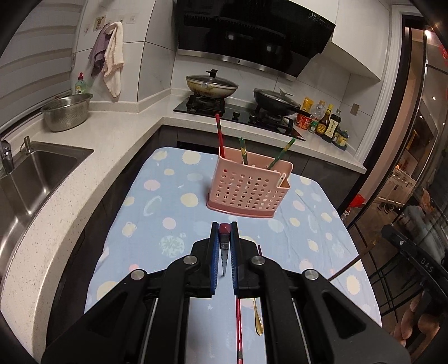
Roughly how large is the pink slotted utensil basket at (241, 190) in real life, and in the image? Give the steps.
Real span ≈ 15.8 cm
Edge pixels: (243, 216), (258, 154)
Apparent span = sqrt((258 - 243)^2 + (216 - 154)^2) = 64 px
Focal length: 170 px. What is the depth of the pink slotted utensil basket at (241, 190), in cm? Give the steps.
Distance = focal length * real span / apparent span = 170 * 15.8 / 64 = 42.0 cm
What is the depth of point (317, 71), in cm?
104.7
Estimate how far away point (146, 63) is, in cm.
61.3
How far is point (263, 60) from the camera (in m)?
0.959
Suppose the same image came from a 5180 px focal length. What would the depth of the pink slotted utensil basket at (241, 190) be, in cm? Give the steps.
Distance = focal length * real span / apparent span = 5180 * 15.8 / 64 = 1278.8 cm
